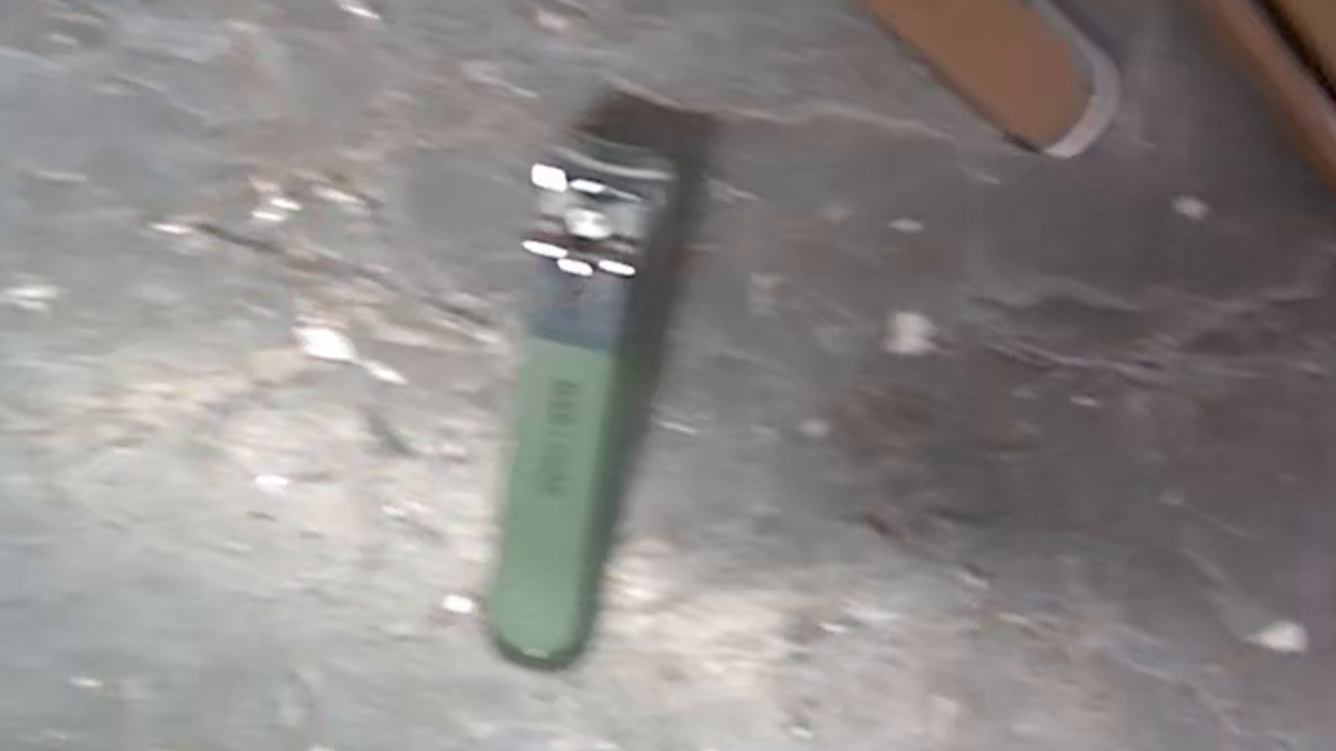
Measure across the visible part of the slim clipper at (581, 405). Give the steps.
Physical size ≈ 5.7 cm
Edges: (550, 665), (613, 142)
Size in the image = √((613 − 550)² + (665 − 142)²) = 527 px
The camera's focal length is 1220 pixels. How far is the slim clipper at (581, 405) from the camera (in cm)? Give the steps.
Distance = focal length × physical size ÷ size in the image = 1220 × 5.7 ÷ 527 = 13.2 cm
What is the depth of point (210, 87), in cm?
13.2
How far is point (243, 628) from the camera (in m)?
0.142
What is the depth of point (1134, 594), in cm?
13.8
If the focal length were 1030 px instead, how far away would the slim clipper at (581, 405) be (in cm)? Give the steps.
Distance = focal length × physical size ÷ size in the image = 1030 × 5.7 ÷ 527 = 11.1 cm
